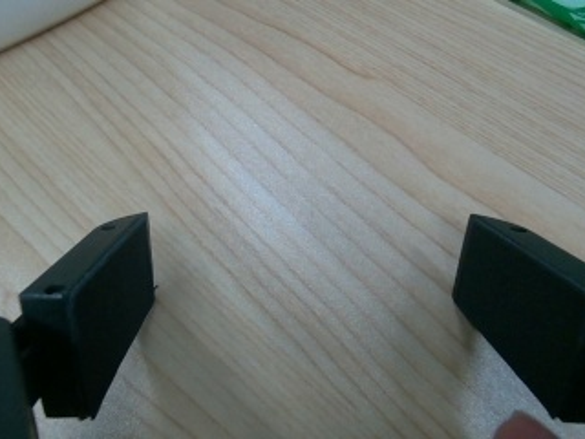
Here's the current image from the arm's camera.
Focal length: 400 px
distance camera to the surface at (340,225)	11 centimetres
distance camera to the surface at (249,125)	13 centimetres
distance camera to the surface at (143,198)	11 centimetres
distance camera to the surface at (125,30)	15 centimetres
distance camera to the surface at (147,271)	8 centimetres
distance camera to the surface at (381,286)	11 centimetres
